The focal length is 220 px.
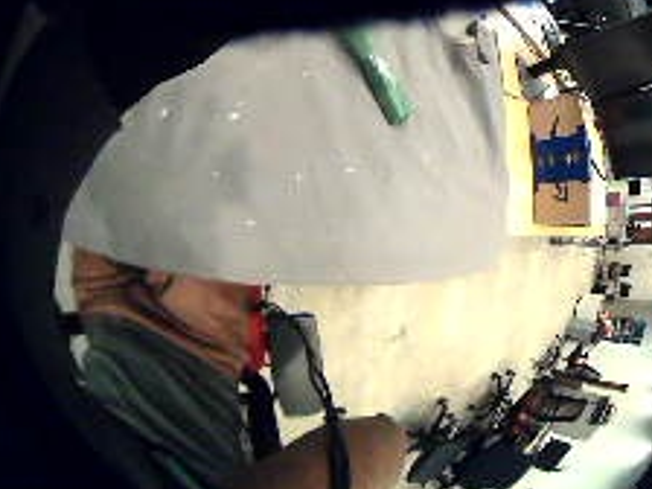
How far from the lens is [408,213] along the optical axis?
22.1 cm

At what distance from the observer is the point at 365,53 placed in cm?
16.6

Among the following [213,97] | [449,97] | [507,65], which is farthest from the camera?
[507,65]

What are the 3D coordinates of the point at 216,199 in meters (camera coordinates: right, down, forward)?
(-0.087, -0.032, 0.171)

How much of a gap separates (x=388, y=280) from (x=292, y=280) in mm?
97

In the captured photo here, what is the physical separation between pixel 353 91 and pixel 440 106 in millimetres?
115

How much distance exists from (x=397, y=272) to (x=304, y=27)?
26.3cm

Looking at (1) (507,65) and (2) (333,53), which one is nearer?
(2) (333,53)

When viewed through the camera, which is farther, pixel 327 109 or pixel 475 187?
pixel 475 187

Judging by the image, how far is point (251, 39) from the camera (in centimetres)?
14.1

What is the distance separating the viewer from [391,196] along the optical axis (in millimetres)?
211

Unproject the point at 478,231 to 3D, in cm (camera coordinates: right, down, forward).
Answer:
(20.3, -0.9, 26.0)

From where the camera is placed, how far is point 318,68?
0.535ft

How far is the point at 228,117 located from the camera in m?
0.16

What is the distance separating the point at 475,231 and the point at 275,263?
0.815 feet

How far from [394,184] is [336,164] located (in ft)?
0.21

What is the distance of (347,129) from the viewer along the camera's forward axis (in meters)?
0.18

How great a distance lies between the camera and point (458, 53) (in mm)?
194

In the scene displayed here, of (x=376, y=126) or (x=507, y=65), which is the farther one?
(x=507, y=65)

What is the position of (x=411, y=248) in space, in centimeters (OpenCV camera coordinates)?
(9.0, 0.7, 23.1)

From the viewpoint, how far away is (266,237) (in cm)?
18.9

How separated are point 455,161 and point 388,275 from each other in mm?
157

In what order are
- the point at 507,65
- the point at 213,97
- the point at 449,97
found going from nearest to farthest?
1. the point at 213,97
2. the point at 449,97
3. the point at 507,65
